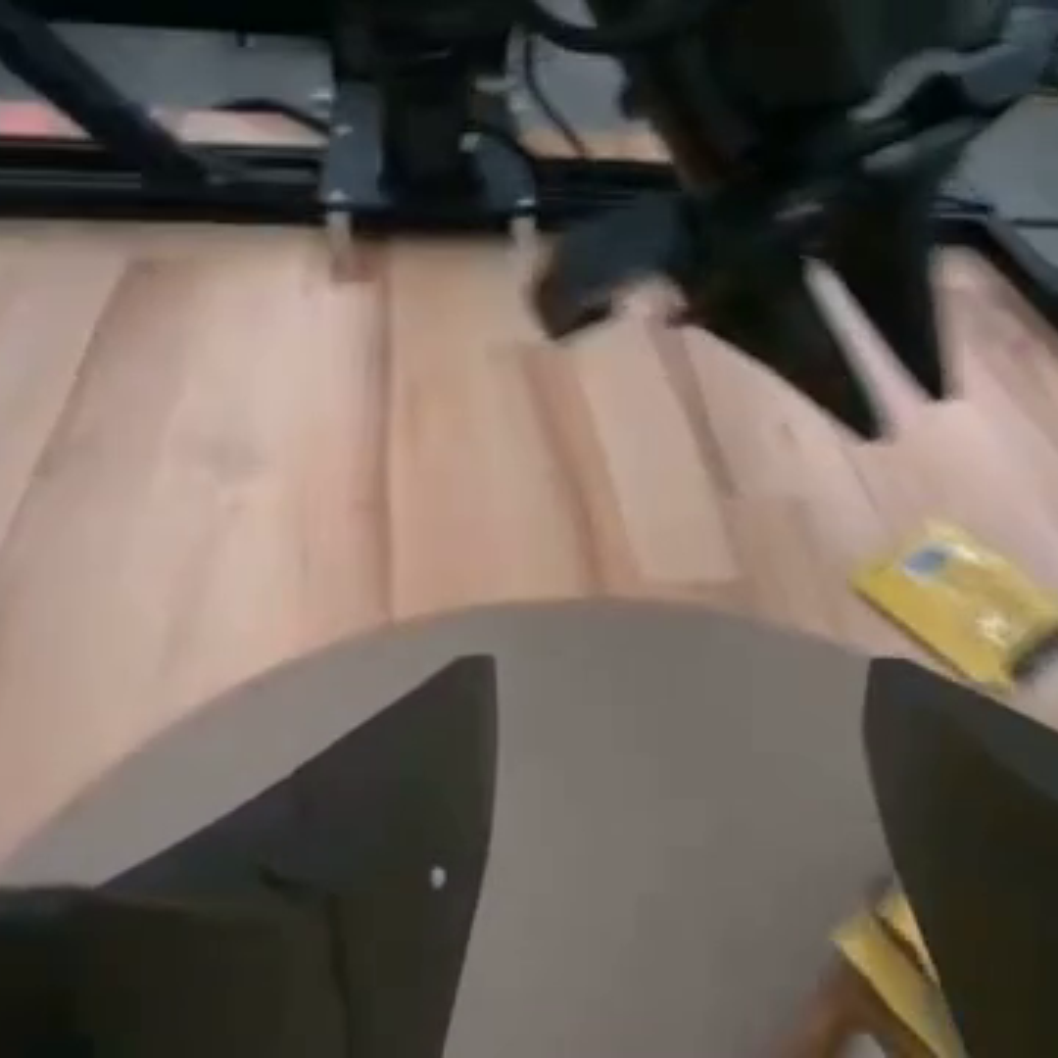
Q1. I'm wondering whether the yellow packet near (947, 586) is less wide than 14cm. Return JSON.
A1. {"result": true}

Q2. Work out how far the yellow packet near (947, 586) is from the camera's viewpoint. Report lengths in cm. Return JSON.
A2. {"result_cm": 37.5}

